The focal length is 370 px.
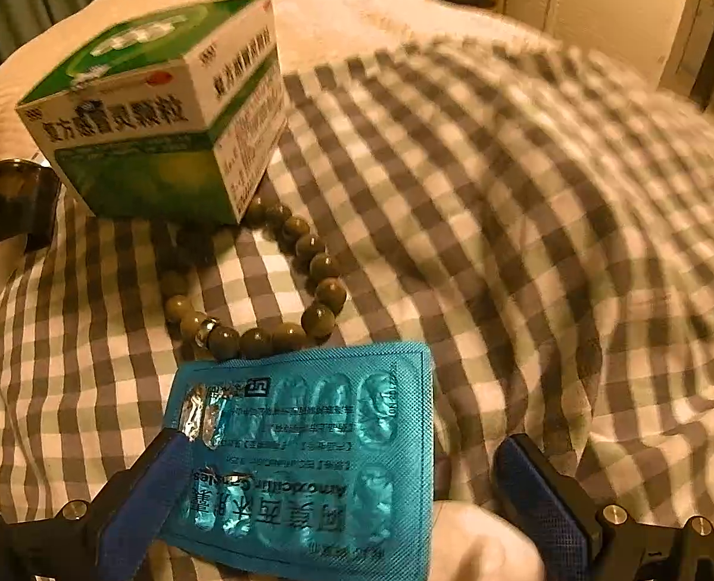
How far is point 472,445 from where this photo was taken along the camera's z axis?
103 mm

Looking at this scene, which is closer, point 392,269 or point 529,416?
point 529,416

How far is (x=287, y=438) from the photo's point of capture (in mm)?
93

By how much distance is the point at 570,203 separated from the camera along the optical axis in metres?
0.119

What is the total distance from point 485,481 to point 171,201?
0.160m

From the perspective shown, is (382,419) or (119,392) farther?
(119,392)

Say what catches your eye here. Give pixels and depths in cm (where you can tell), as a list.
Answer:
- bead bracelet (264, 297)
- teal pill blister pack (312, 452): 8.8 cm

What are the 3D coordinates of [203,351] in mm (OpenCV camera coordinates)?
(-56, 22, 125)

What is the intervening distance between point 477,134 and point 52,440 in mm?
236

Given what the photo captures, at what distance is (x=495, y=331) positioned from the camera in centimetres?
12.3

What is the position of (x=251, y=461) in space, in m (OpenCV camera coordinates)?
(-0.030, 0.048, 0.093)

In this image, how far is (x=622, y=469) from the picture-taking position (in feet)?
0.275

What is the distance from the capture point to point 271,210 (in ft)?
0.487

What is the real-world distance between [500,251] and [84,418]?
180mm

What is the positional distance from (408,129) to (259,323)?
11.6cm

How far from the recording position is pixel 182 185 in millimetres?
132

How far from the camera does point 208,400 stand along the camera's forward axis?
10.8 cm

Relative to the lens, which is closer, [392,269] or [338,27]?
[392,269]
